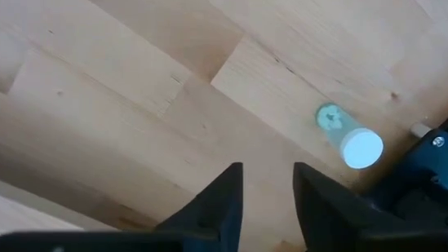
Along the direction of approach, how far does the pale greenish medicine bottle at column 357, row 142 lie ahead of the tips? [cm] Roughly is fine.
About 6 cm
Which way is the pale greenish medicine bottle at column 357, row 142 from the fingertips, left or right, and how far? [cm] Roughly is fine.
Right by 6 cm
